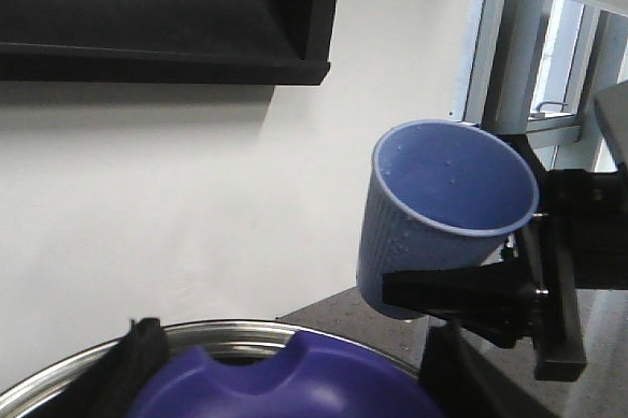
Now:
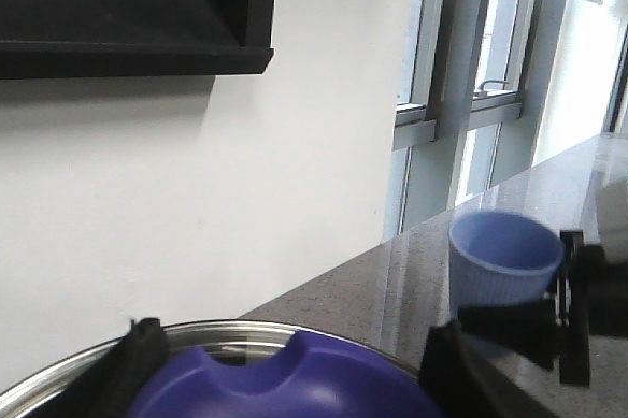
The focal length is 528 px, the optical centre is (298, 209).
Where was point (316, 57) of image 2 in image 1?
[371, 72]
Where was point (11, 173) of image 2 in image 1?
[92, 166]
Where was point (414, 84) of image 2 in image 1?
[468, 102]
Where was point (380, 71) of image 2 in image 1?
[432, 87]
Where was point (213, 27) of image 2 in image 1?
[277, 41]
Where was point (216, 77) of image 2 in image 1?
[276, 87]
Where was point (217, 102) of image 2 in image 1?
[276, 111]
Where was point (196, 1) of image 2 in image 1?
[262, 17]
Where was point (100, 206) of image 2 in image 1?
[165, 201]
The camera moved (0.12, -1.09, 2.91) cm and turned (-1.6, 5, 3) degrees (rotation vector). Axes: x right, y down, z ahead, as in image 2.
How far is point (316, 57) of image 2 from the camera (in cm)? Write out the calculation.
Match in image 1: (371, 72)
Lens distortion: small
With the camera's turn undone = (371, 72) rotated by (1.6, -5, -3) degrees = (317, 55)
Shift in y = 55 - 57 = -2 px, too small to triangulate
Estimated depth ≈ 62.9 cm
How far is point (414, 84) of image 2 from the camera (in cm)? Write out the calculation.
Match in image 1: (468, 102)
Lens distortion: small
With the camera's turn undone = (468, 102) rotated by (1.6, -5, -3) degrees = (413, 82)
Shift in y = 82 - 84 = -2 px, too small to triangulate
Estimated depth ≈ 158.8 cm
